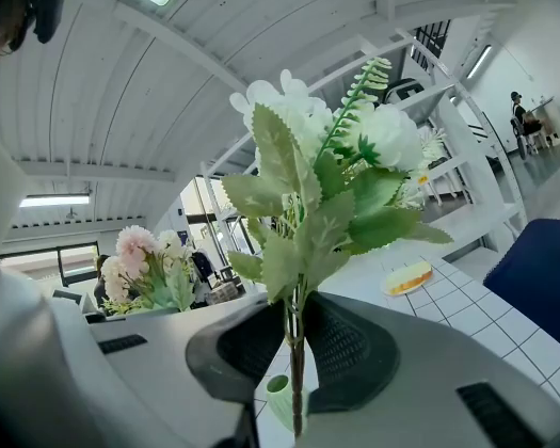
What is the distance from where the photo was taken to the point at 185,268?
0.817ft

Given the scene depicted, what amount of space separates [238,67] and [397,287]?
2285mm

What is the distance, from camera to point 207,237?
16.645 feet

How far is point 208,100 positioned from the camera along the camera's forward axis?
5.156 feet

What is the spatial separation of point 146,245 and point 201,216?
551.9 centimetres

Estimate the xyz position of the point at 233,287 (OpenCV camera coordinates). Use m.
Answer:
(-1.181, 1.588, 3.869)

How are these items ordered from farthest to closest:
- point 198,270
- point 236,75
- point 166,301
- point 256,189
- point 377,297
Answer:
point 198,270
point 236,75
point 377,297
point 166,301
point 256,189

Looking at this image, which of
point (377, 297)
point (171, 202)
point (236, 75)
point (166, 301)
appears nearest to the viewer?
point (166, 301)

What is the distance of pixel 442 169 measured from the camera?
623 mm

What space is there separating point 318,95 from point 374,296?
4.040 ft

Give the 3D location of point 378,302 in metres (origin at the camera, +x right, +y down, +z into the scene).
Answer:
(0.279, 0.233, 0.395)

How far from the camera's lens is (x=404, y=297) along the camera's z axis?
0.341 metres

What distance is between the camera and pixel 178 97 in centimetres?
136.2

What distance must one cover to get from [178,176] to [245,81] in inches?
76.65

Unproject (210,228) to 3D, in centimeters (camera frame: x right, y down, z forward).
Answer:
(-236.2, 18.0, 531.1)

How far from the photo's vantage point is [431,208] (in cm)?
282.4

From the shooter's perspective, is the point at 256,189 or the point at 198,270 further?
the point at 198,270

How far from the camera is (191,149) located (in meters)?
2.217

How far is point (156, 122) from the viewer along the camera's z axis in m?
1.507

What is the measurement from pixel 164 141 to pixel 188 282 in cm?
250.0

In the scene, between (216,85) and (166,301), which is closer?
(166,301)

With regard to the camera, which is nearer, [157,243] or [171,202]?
[157,243]

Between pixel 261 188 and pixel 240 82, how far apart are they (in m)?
1.984
